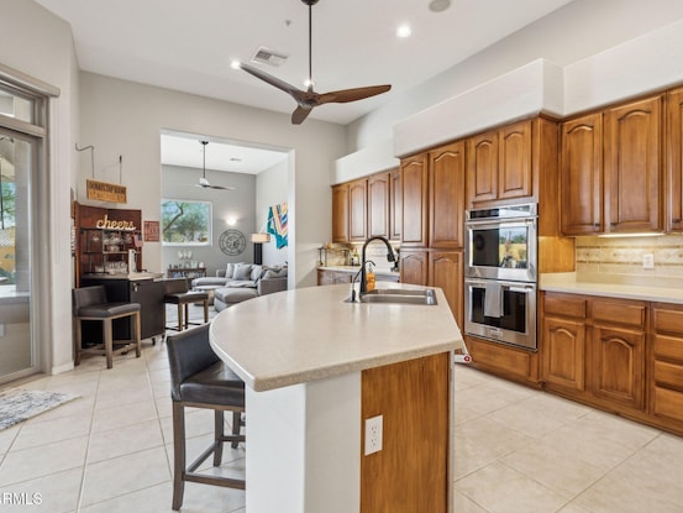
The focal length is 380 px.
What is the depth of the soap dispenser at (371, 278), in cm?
253.3
